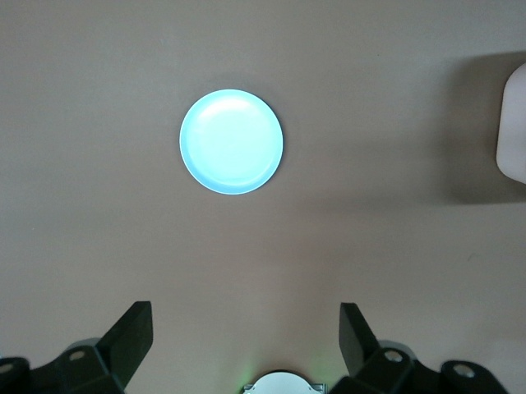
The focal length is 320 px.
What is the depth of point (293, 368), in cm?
70.7
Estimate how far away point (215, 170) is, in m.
0.590
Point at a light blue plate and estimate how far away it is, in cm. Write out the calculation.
Pixel: (231, 139)
Endpoints: (231, 89), (231, 194)
Span in the image = 194 - 89 = 105 px
Real span ~ 18.3 cm
Depth = focal length * real span / span in the image = 320 * 18.3 / 105 = 55.8 cm
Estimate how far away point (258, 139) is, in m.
0.571
